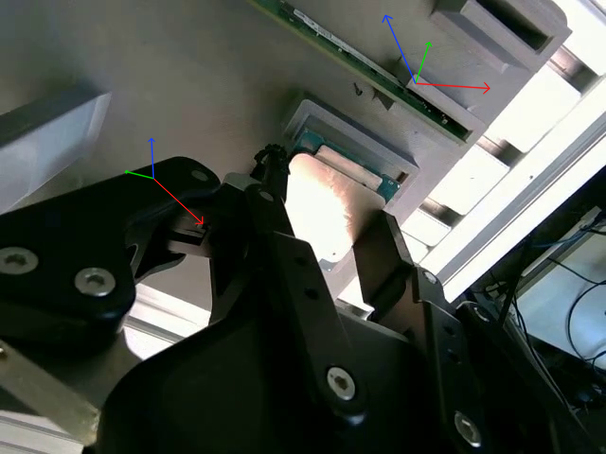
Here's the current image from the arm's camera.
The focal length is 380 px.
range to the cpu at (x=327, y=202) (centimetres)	15.4
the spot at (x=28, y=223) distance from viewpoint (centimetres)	7.3
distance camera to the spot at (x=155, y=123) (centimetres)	15.8
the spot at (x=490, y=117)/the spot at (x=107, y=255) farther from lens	spot at (x=490, y=117)
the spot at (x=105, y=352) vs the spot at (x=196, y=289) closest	spot at (x=105, y=352)
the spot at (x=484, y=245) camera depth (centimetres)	20.1
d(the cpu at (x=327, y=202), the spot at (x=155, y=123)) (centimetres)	8.0
